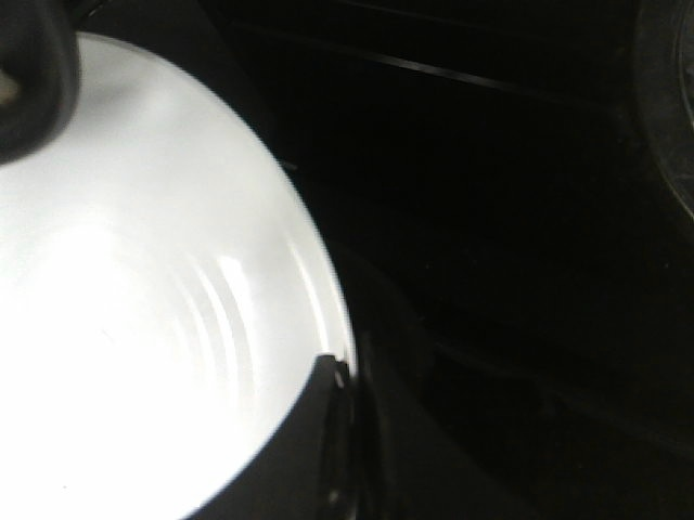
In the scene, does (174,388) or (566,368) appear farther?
(566,368)

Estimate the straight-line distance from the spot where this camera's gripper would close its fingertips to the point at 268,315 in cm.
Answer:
3.5

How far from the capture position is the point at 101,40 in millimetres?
139

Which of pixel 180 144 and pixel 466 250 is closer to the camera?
pixel 180 144

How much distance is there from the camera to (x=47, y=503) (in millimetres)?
155

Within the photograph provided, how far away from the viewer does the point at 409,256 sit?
19.3 centimetres

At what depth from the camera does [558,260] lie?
17.9 centimetres

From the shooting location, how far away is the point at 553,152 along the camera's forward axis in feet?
0.621

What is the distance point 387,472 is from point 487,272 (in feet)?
0.406

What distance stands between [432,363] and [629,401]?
0.060 metres

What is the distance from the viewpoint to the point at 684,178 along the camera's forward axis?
0.168 metres

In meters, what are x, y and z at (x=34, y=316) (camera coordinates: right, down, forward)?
(-0.091, 0.020, 0.158)

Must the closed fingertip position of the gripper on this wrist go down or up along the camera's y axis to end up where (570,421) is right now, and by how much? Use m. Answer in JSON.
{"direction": "down", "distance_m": 0.022}

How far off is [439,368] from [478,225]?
0.052 metres

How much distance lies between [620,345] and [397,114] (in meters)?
0.112

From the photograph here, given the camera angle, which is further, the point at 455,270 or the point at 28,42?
the point at 455,270

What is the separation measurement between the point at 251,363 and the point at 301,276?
0.093 feet

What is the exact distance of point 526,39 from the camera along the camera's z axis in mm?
202

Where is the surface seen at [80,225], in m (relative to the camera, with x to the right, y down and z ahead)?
(-0.075, -0.006, 0.153)

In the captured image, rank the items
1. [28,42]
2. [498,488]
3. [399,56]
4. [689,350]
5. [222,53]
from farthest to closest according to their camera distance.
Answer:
[222,53]
[399,56]
[689,350]
[28,42]
[498,488]

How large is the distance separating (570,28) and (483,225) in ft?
0.269

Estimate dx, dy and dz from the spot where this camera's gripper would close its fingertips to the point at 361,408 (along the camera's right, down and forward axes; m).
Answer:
(0.000, -0.002, -0.017)

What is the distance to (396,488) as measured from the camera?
6.7cm

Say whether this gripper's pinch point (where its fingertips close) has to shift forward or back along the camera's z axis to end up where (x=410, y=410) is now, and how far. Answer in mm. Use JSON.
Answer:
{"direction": "back", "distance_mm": 29}

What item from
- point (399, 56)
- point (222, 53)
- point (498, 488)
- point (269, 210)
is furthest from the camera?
point (222, 53)

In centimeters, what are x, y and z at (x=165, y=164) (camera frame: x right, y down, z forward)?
(-4.8, -2.3, 14.5)

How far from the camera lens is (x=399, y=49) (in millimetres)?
215
